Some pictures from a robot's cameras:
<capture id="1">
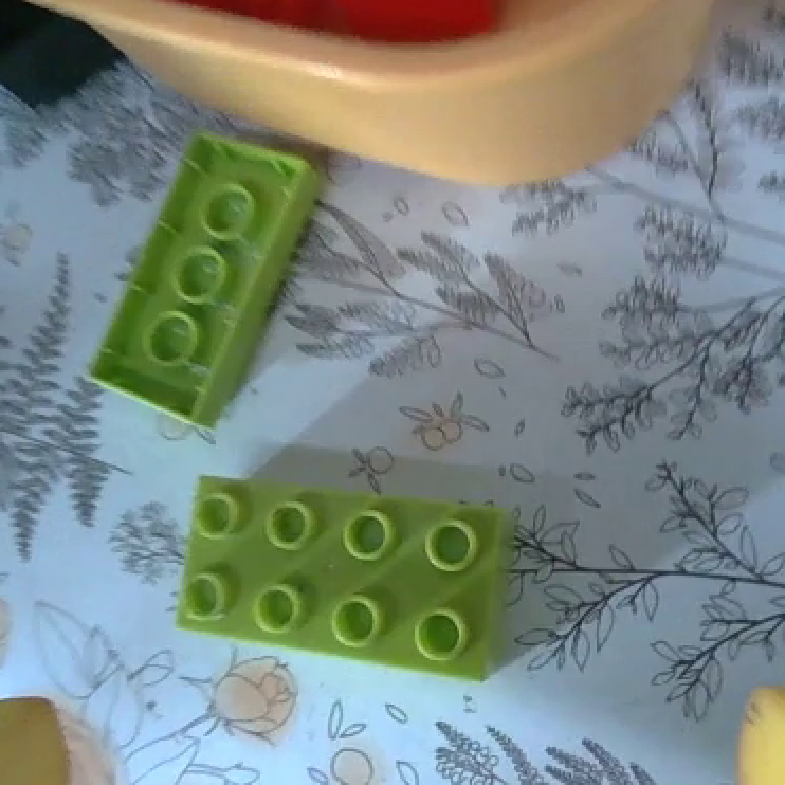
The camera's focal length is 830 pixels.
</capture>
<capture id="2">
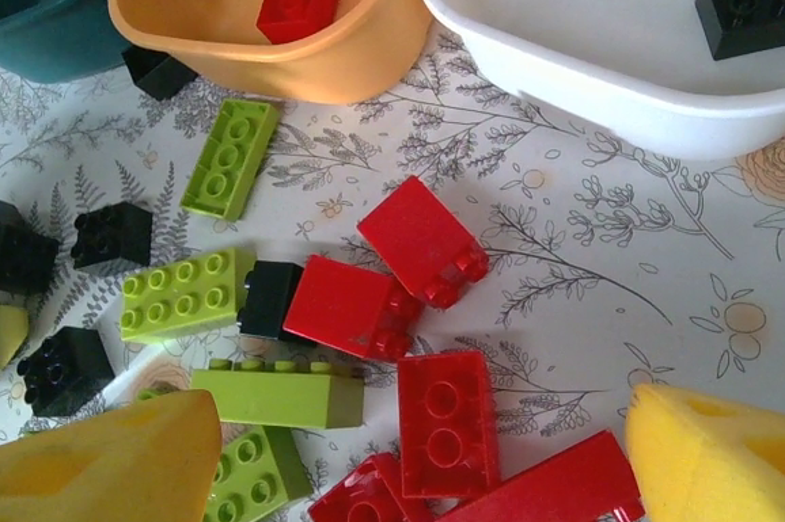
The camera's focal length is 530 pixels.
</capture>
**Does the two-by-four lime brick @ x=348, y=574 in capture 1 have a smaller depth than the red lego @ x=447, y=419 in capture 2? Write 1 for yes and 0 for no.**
1

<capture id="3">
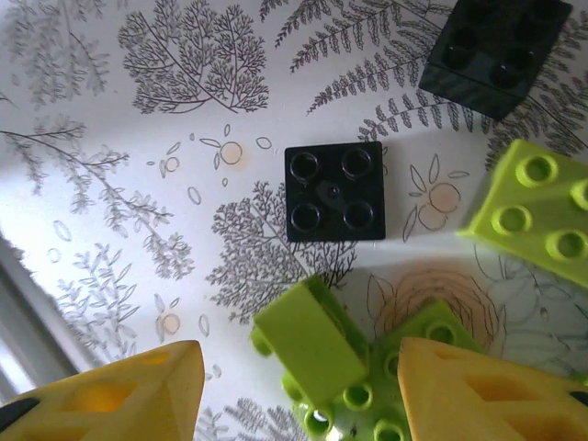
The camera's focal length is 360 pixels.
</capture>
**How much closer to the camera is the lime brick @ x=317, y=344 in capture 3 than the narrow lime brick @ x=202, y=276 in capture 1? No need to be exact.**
9 centimeters.

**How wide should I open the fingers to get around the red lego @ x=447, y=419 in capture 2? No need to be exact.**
Around 3 centimeters.

